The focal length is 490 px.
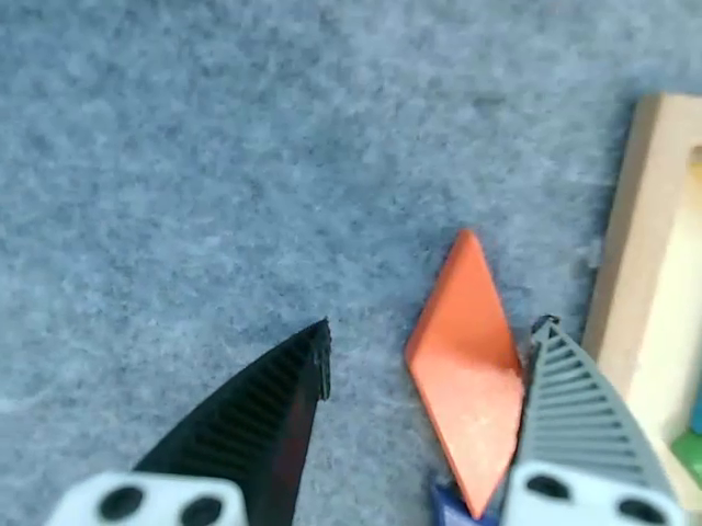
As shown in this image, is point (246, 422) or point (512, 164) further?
point (512, 164)

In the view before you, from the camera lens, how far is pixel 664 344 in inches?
4.95

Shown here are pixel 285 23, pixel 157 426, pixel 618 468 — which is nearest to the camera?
pixel 618 468

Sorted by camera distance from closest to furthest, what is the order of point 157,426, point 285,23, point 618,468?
point 618,468 → point 285,23 → point 157,426

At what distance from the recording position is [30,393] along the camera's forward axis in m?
0.121

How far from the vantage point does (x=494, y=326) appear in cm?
11.5

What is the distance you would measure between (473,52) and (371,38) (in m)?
0.023

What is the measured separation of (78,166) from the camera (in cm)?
11.0

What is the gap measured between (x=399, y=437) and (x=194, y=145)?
0.291 ft

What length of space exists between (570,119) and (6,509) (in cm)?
17.1

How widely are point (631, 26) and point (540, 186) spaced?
3.9 centimetres

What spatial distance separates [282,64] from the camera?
0.107m

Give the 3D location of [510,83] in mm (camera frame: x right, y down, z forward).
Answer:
(36, -40, 111)

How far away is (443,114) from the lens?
112mm

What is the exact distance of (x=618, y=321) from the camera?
11.7cm

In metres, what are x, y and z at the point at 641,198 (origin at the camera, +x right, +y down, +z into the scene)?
(0.064, -0.014, 0.111)

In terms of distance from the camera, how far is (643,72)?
11.2 centimetres

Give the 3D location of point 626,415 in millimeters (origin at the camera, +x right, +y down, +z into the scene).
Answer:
(49, 27, 89)

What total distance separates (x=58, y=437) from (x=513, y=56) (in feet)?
0.466

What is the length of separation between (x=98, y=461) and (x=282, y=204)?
8.2 centimetres

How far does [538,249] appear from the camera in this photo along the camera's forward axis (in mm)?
120

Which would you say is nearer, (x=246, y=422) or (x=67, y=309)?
(x=246, y=422)
